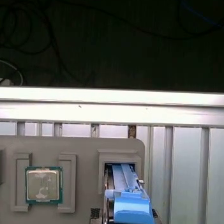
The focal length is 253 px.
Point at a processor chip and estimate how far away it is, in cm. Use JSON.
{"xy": [43, 184], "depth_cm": 25.1}
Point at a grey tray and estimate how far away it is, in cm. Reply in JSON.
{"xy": [80, 157], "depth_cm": 26.2}
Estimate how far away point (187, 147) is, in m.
0.273
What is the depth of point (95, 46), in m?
1.093
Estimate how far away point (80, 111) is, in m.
0.271
